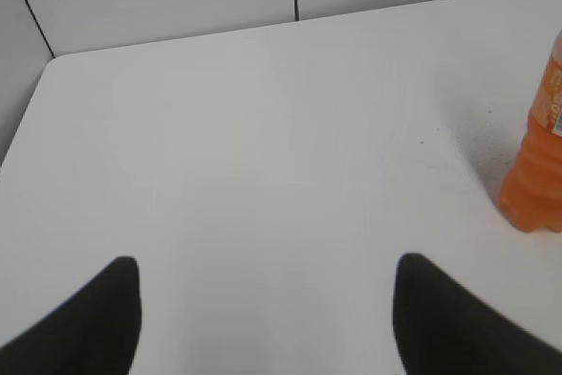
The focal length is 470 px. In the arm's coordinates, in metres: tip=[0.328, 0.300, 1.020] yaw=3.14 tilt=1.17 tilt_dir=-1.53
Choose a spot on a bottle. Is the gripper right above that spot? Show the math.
Bottle: pixel (530, 192)
Where the gripper would land: below the picture
Gap right in the picture ≈ 0.191 m
Gap up in the picture ≈ 0.181 m
Picture right, in the arm's axes = (cos(yaw), sin(yaw)) = (cos(3.14), sin(3.14)) = (-1.000, 0.002)
Picture up, in the arm's axes = (-sin(yaw), cos(yaw)) = (-0.002, -1.000)
Move = gap right × picture right + gap up × picture up = 0.191 × (-1.000, 0.002) + 0.181 × (-0.002, -1.000) = (-0.191, -0.181) m
Goal = tip + move = (0.328, 0.300) + (-0.191, -0.181) = (0.137, 0.119) m
Distance to move = √((-0.191)² + (-0.181)²) = 0.263 m
Lined up (within 0.02 m)? 0.263 ≥ 0.02, so no
